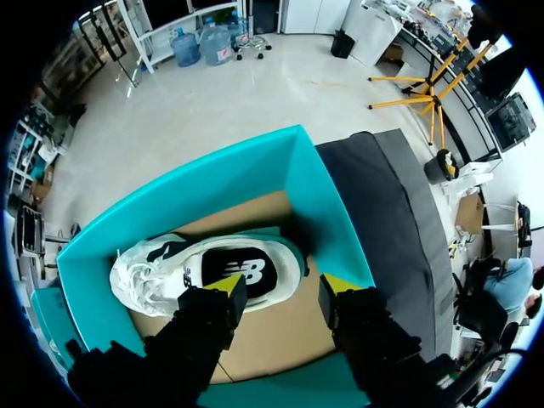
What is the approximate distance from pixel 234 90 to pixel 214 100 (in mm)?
185

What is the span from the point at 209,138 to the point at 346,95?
3.992ft

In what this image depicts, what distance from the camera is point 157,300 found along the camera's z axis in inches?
4.98

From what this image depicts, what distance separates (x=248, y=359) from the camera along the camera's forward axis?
0.667ft

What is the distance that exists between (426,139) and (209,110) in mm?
2055

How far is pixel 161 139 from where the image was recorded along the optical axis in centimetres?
106.2

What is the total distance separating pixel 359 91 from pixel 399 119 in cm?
47.5

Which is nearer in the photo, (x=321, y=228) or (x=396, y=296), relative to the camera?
(x=321, y=228)

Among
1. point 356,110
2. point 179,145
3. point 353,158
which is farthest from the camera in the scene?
point 356,110

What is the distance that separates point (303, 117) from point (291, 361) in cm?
135.8

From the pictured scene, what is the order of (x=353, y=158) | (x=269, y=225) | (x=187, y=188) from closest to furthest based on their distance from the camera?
1. (x=187, y=188)
2. (x=269, y=225)
3. (x=353, y=158)

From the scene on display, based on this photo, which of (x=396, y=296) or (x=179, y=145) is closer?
(x=396, y=296)

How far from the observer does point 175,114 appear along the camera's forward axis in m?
1.11

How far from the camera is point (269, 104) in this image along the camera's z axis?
3.908ft

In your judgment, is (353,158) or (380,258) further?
(353,158)

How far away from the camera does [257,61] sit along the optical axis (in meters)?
1.30

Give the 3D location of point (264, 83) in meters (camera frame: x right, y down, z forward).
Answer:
(-0.159, -1.066, 1.237)

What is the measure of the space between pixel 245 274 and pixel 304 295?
0.10 m

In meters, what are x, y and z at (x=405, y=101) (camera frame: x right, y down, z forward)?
(1.054, -0.931, 1.059)

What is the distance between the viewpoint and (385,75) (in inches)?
58.56

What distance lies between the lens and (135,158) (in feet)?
3.33

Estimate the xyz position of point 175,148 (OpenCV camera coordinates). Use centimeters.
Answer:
(-77.6, -43.9, 106.0)

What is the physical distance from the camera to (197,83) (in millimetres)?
1190
